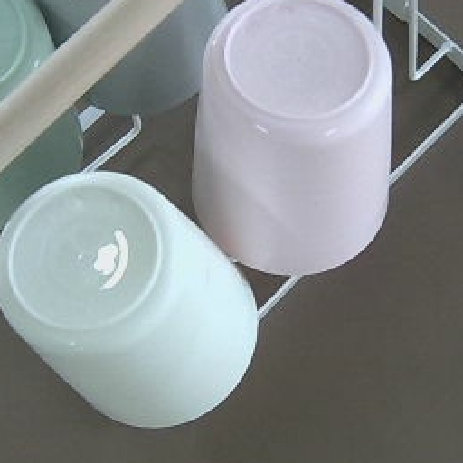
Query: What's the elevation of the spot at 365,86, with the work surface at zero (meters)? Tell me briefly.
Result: The spot at 365,86 is 0.156 m above the work surface.
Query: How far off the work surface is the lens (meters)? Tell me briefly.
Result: The camera is 0.388 m above the work surface.
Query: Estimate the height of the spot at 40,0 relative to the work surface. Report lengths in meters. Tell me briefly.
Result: The spot at 40,0 is 0.154 m above the work surface.
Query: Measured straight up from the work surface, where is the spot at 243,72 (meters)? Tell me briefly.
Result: The spot at 243,72 is 0.157 m above the work surface.
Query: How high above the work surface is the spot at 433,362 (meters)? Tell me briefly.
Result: The spot at 433,362 is 0.000 m above the work surface.
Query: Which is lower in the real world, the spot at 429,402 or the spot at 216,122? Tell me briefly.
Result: The one that's lower is the spot at 429,402.
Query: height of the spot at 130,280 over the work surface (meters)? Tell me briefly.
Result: The spot at 130,280 is 0.163 m above the work surface.
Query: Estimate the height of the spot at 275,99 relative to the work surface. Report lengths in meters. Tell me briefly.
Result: Relative to the work surface, the height of the spot at 275,99 is 0.156 m.
